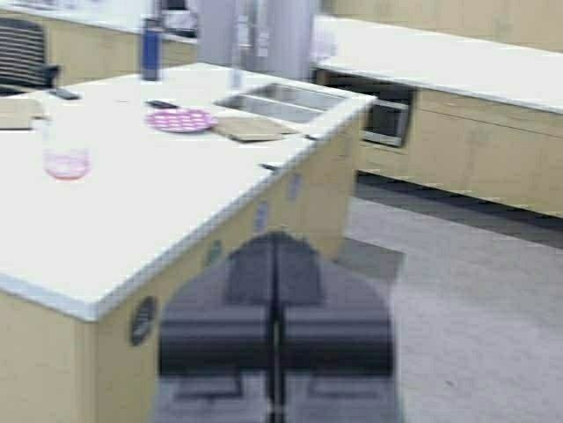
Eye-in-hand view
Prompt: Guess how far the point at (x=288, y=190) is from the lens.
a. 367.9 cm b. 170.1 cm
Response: b. 170.1 cm

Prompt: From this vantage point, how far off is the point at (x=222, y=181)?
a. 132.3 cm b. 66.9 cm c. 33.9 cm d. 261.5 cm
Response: a. 132.3 cm

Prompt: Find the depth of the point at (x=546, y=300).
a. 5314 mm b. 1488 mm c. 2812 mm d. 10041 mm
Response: c. 2812 mm

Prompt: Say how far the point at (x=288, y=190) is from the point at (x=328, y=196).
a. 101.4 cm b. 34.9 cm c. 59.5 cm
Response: c. 59.5 cm

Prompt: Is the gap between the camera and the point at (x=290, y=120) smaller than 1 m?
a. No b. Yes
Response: a. No

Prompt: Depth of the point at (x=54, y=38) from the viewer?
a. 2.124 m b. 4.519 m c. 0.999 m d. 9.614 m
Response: b. 4.519 m

